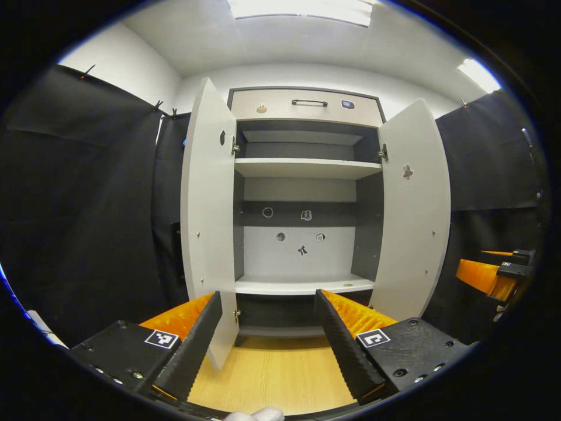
Q: Is the spot at pixel column 231, row 108 farther from the camera than the spot at pixel column 240, row 298, or is it the other way around?
A: The spot at pixel column 240, row 298
Q: Depth reading at the spot at pixel column 334, row 316? No need to be exact.
A: Roughly 104 mm
Q: What's the distance to the spot at pixel column 209, row 135 from the camera position? No need to be exact.
A: Roughly 315 mm
Q: Who is nearer to the camera, the spot at pixel column 148, row 270 or the spot at pixel column 218, row 109?
A: The spot at pixel column 218, row 109
